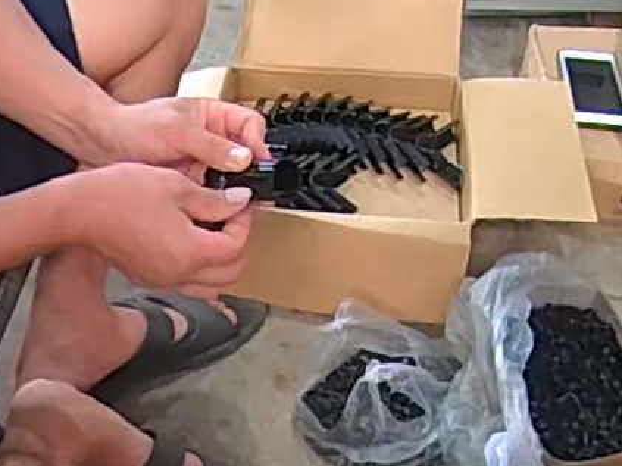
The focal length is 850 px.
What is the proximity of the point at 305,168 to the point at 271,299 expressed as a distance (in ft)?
0.552

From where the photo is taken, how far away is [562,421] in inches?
32.99

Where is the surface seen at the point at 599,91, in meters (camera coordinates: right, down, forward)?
(0.404, -0.198, 1.182)

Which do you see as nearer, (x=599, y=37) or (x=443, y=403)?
(x=443, y=403)

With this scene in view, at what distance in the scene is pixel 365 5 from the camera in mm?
1139

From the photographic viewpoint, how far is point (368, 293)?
0.973 meters

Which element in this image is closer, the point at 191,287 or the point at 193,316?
the point at 191,287

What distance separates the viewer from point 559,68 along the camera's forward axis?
1130mm

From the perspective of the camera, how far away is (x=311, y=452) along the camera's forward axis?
0.891 meters

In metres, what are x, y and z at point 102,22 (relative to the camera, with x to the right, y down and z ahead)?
(-0.198, -0.200, 0.803)

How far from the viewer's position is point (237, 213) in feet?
2.116

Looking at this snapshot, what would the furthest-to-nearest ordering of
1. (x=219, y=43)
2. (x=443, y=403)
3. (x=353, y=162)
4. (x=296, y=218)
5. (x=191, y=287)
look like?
(x=219, y=43) → (x=353, y=162) → (x=296, y=218) → (x=443, y=403) → (x=191, y=287)

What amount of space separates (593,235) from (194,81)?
55.9 cm

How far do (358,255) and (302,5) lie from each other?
1.263 feet

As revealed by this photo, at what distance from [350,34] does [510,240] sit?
347mm

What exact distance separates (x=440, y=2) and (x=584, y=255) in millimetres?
382

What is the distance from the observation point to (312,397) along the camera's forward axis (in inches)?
36.06

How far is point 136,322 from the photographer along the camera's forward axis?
0.904m

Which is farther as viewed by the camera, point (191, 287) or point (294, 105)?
point (294, 105)

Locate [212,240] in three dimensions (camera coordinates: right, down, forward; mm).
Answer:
(-71, 5, 611)

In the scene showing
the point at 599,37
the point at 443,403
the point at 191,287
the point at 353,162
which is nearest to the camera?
the point at 191,287

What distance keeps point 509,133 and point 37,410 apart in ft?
2.013

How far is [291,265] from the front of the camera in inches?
38.62
